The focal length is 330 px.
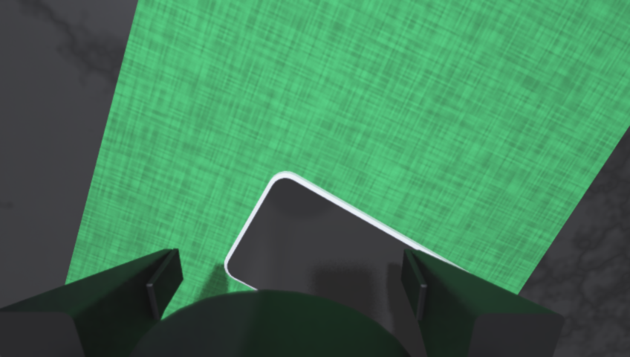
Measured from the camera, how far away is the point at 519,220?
187mm

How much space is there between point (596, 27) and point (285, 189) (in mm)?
174

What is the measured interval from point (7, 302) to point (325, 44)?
0.243m

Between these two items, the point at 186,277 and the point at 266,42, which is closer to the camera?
the point at 266,42

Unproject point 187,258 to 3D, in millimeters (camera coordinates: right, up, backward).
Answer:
(-75, -47, -192)

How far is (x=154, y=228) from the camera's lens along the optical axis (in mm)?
187

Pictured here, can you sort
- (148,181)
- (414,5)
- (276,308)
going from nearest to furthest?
1. (276,308)
2. (414,5)
3. (148,181)

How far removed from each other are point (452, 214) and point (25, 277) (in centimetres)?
25.5

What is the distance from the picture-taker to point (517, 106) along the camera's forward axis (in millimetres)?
170

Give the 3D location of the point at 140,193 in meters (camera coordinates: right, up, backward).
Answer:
(-0.098, -0.008, -0.182)

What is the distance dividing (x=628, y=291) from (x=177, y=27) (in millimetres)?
299

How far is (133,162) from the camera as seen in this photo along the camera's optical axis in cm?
17.7

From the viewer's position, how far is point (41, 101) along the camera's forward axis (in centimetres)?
16.9

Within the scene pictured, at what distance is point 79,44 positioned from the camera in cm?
16.2

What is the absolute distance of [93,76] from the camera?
0.546ft

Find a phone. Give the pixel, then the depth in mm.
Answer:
(327, 254), 183 mm

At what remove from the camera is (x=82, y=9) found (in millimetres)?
158

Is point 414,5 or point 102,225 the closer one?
point 414,5
